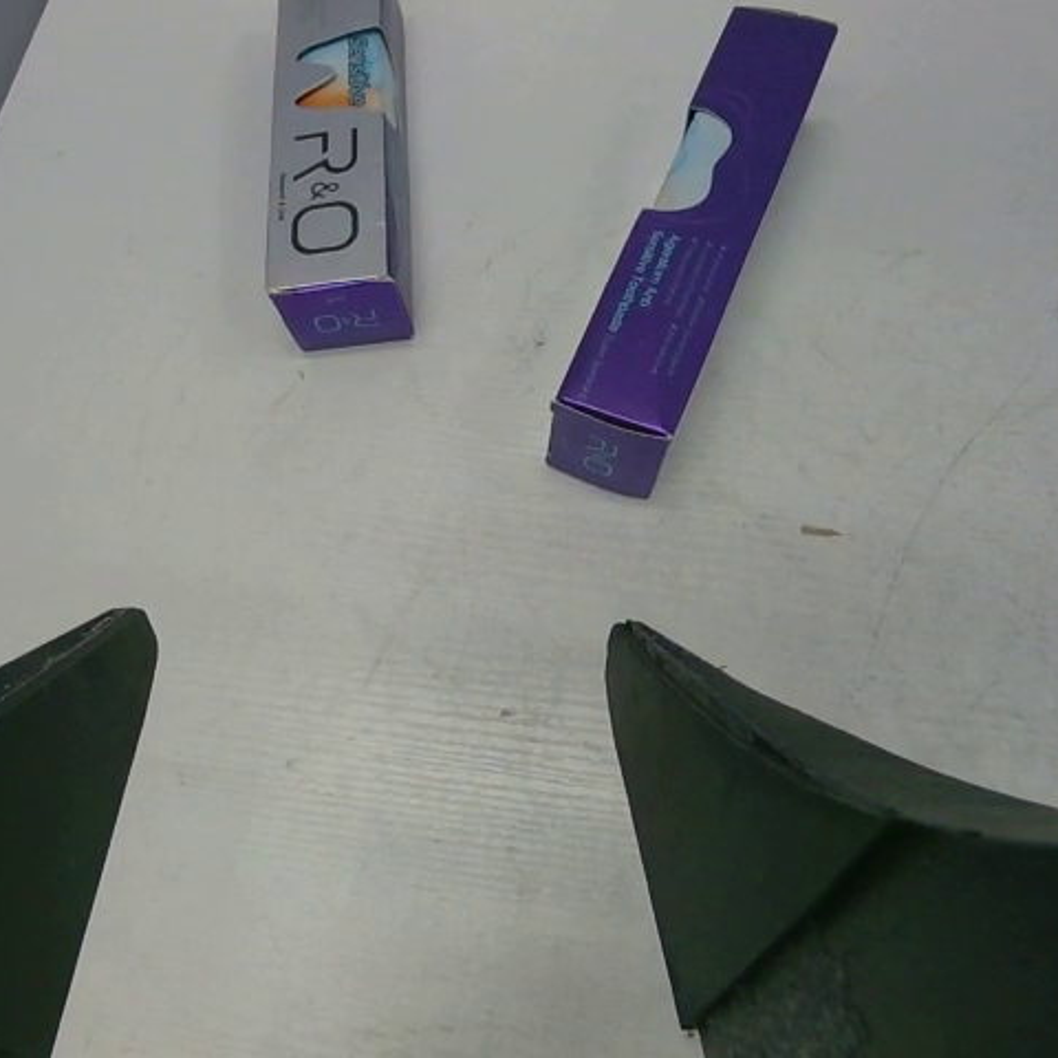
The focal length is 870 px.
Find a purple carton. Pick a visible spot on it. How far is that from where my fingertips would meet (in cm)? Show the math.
Where the fingertips would meet: pixel (376, 638), depth ~ 14.9 cm
Purple carton: pixel (618, 408), depth ~ 27.0 cm
Ahead = object depth - fingertip depth = 27.0 - 14.9 = 12.1 cm
Right of the fingertips ~ 7.1 cm
Down from the fingertips ~ -5.8 cm
Distance = sqrt(ahead**2 + right**2 + down**2) = sqrt(12.1**2 + 7.1**2 + (-5.8)**2) = 15.2 cm
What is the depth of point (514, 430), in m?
0.326
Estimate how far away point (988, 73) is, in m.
0.355
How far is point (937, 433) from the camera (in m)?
0.301
